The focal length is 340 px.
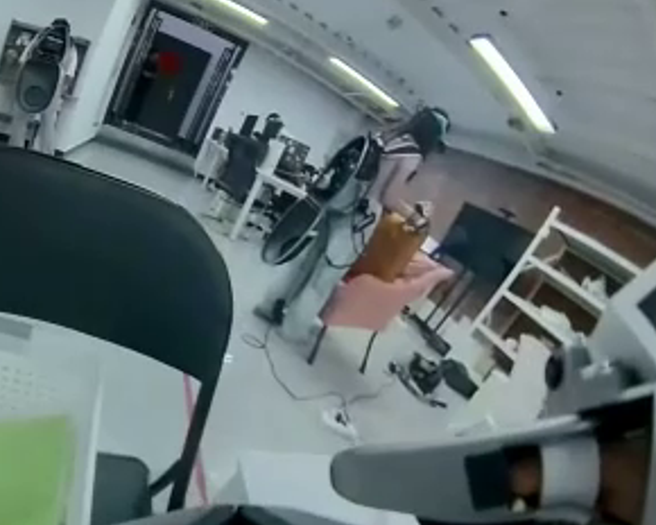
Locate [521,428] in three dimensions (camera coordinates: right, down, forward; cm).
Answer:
(7.0, 5.3, 10.8)

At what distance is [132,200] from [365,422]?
1.70 metres

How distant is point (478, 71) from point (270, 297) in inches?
122.89

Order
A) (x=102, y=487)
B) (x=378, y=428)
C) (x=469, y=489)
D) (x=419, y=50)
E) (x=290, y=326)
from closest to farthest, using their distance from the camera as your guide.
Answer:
(x=469, y=489) < (x=102, y=487) < (x=378, y=428) < (x=290, y=326) < (x=419, y=50)

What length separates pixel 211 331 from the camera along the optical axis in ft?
1.26

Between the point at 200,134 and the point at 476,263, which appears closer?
the point at 476,263

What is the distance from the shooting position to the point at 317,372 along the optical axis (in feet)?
6.23

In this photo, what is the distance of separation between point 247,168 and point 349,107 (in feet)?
11.74

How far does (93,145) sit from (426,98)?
192.75 inches

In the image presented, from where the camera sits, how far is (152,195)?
0.36 metres

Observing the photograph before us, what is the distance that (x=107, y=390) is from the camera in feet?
3.03

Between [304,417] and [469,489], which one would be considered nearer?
[469,489]

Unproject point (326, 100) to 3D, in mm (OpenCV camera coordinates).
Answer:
(69, -2816, 5999)

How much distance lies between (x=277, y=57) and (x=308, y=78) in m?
0.62

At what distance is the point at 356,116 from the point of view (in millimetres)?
6316

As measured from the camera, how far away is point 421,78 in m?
4.69

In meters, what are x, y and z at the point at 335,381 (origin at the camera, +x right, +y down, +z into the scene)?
(0.065, 0.684, 1.942)

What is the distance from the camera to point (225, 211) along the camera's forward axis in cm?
397.0

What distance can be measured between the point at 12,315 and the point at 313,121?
6313 millimetres

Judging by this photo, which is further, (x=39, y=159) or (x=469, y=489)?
(x=39, y=159)

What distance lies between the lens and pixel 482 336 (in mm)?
3823

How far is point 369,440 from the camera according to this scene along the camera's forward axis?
157.9 centimetres

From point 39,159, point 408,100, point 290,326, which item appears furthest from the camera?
point 408,100
